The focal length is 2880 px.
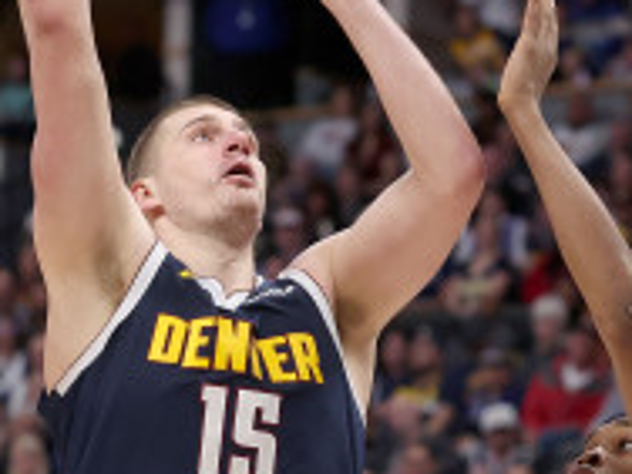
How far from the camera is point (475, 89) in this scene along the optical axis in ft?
66.2

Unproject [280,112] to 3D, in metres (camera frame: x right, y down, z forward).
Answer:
(-0.27, -0.94, 21.85)

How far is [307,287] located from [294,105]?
716 inches

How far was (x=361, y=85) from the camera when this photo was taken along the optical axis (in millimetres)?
21644

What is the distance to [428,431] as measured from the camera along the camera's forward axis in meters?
16.5

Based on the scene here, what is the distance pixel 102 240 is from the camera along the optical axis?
198 inches

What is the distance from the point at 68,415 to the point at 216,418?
277mm

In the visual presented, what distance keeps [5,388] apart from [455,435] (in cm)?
377

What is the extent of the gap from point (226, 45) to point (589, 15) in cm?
323

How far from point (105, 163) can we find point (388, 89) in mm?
610

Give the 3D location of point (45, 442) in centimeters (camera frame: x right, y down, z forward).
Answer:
(-168, 127, 1785)

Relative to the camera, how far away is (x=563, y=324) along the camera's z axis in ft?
57.2

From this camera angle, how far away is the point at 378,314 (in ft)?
17.3

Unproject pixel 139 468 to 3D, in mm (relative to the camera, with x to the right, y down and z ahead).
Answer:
(-301, 395, 4901)

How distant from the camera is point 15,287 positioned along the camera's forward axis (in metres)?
20.3

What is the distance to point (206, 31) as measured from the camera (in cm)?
2372

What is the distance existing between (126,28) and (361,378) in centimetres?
2188

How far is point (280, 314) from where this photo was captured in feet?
16.6
